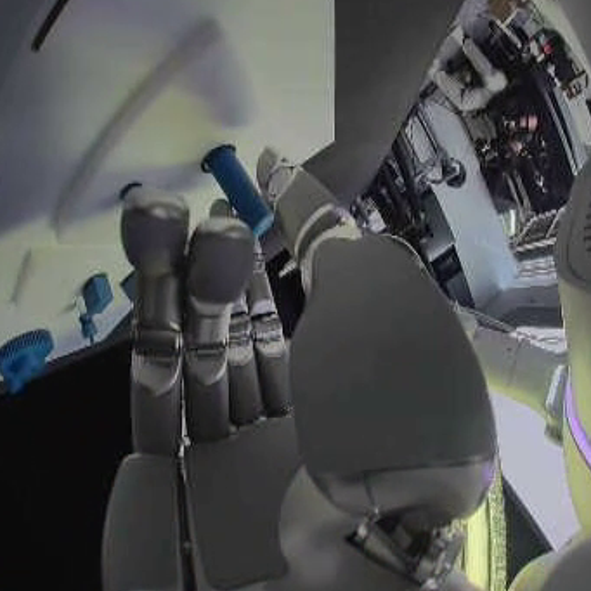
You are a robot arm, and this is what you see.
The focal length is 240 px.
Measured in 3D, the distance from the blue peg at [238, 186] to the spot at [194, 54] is 5.5 cm.
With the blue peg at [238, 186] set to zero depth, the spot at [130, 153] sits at -3.1 cm.
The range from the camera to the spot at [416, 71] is 15.8 cm.
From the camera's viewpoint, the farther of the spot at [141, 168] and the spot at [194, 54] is the spot at [141, 168].
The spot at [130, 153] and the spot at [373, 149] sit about 32.7 cm from each other.
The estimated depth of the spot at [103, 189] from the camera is 8.4 cm.
